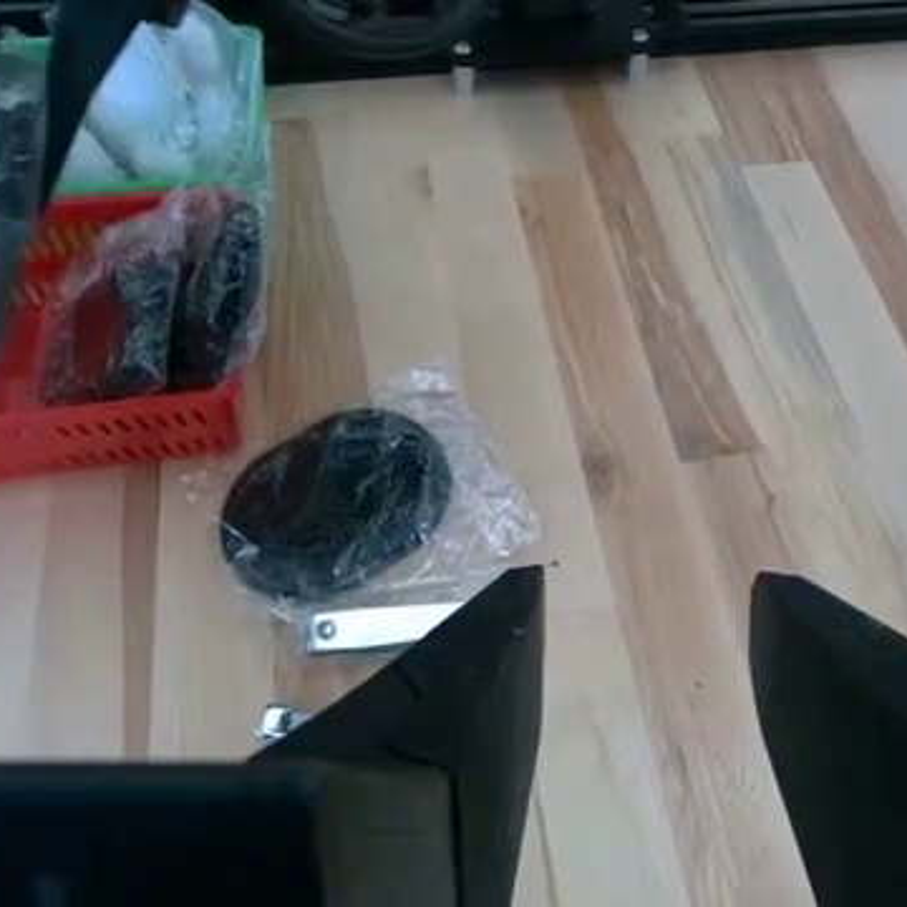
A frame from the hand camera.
If the green tray at (142, 102) were pushed directly away from the centre of the photo, which way would it move in the image, right or left?
A: left
B: right
Answer: A
If a printed copy of the photo were rotated by 180 degrees once, where would the green tray at (142, 102) be, left or right?
A: right
B: left
Answer: A
